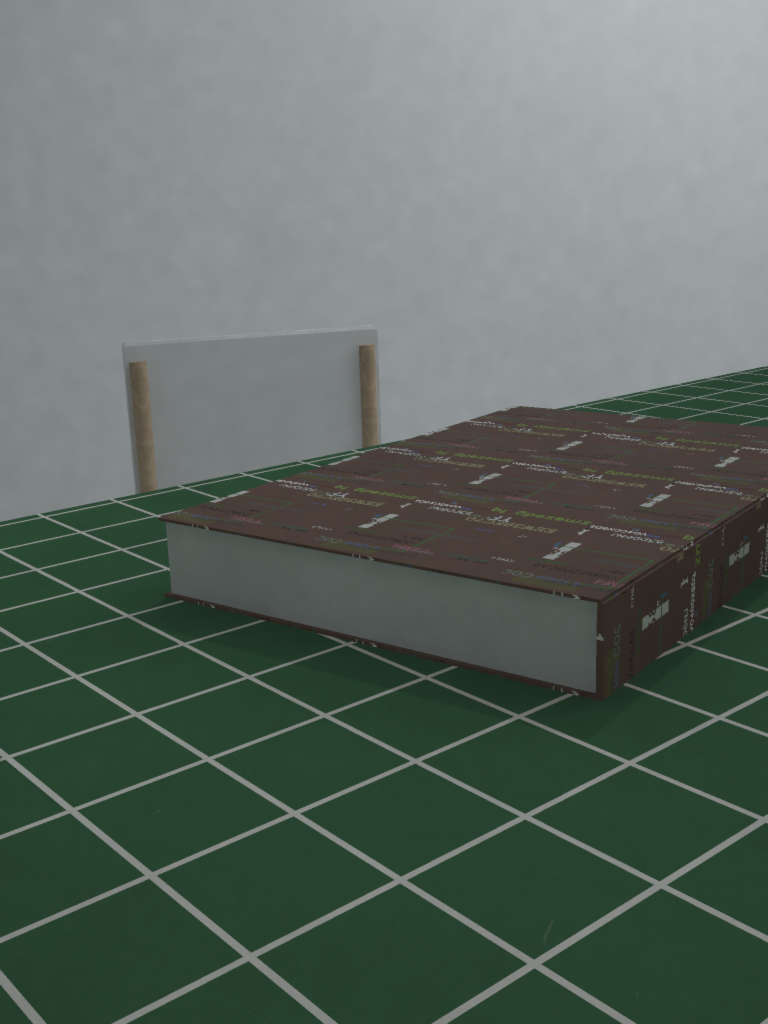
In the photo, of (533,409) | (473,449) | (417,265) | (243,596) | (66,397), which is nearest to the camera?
(243,596)

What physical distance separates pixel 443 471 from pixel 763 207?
2.732 m

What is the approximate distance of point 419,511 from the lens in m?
0.404

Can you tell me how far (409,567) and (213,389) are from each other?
5.208ft

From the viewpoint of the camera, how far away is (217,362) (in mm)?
1885

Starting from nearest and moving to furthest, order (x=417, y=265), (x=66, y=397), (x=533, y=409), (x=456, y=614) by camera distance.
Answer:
(x=456, y=614) < (x=533, y=409) < (x=66, y=397) < (x=417, y=265)

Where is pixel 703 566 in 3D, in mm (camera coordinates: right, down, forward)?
(100, 17, 367)

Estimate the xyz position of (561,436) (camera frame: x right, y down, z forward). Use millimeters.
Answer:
(79, -34, 519)

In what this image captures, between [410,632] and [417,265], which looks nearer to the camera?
[410,632]

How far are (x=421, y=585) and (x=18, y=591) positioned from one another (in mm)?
164

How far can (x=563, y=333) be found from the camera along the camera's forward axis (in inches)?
111.14

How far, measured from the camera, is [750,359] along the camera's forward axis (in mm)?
3015

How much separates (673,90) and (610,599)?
2.731 meters

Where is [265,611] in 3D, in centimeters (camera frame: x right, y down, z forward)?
(-3.9, 3.3, 38.9)

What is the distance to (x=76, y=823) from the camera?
0.264 meters

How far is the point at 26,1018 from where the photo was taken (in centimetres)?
20.1

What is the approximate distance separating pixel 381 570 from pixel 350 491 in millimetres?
84

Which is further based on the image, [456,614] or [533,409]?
[533,409]

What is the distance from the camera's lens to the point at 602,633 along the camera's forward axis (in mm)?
312

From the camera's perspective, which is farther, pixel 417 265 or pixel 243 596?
pixel 417 265

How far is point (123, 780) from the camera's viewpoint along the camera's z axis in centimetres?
28.3

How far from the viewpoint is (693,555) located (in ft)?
1.177

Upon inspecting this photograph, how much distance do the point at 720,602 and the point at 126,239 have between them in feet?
7.342
